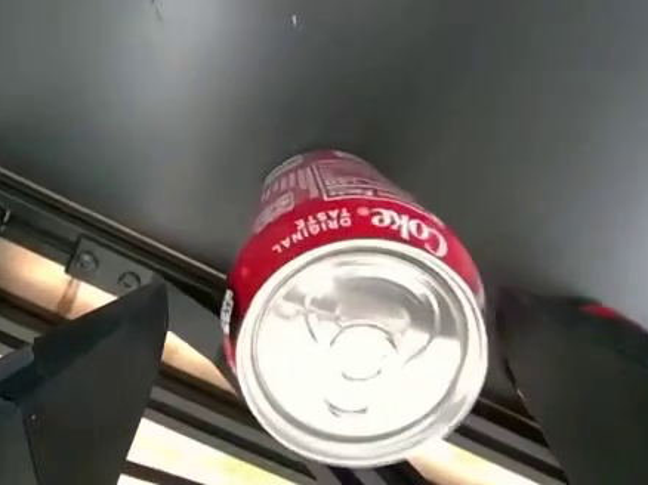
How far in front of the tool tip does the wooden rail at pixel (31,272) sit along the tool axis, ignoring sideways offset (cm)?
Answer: 10.6 centimeters
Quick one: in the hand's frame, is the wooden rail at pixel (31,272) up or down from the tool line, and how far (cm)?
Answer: 4.3 centimeters down
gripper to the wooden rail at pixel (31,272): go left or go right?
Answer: Left
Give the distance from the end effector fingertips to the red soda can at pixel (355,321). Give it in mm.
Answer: 10 millimeters
